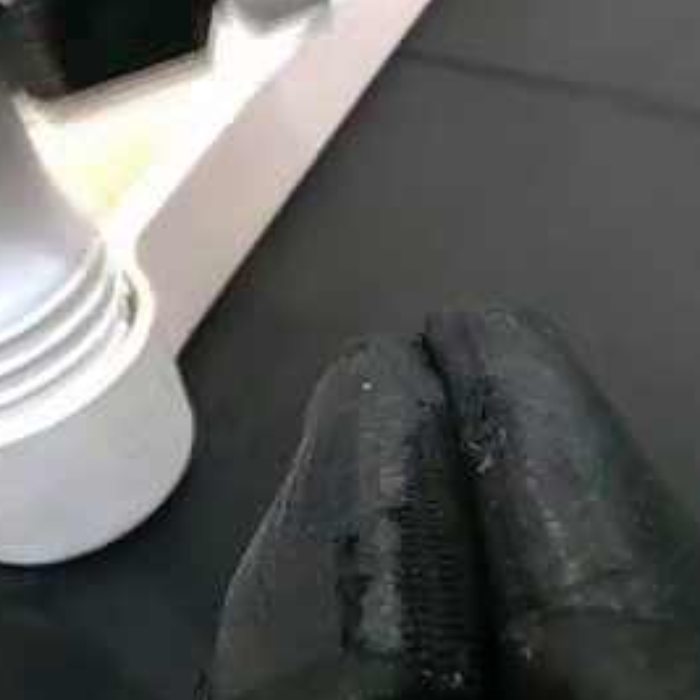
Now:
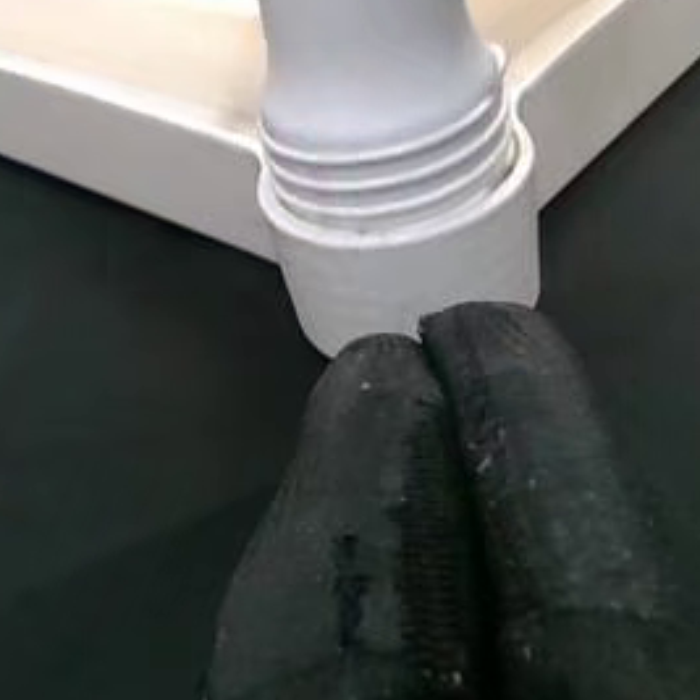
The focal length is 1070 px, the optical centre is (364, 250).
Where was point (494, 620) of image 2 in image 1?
on the gripper
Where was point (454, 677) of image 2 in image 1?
on the gripper
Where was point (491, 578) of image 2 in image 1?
on the gripper
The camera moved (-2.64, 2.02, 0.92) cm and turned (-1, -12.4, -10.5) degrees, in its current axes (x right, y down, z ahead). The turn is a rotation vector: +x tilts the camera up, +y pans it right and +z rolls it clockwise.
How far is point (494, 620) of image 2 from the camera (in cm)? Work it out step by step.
In image 1: it moves with the camera, so can't triangulate
Depth ≈ 6.2 cm
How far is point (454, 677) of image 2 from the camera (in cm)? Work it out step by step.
In image 1: it moves with the camera, so can't triangulate
Depth ≈ 5.8 cm
